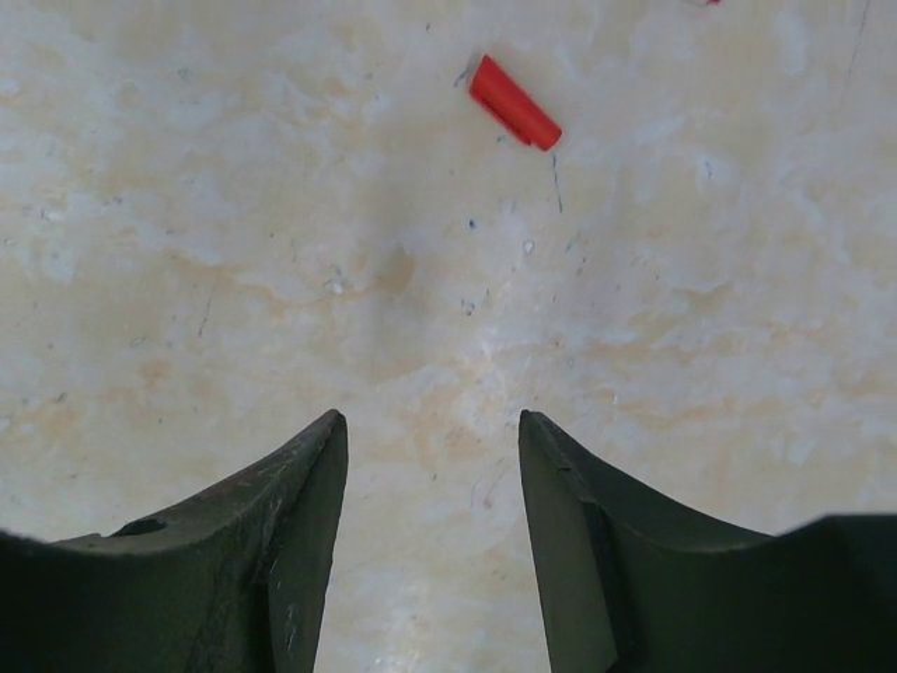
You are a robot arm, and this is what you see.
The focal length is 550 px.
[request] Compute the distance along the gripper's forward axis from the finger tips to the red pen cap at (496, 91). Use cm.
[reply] Roughly 12.6 centimeters.
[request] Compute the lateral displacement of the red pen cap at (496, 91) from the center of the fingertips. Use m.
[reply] Right by 0.022 meters.
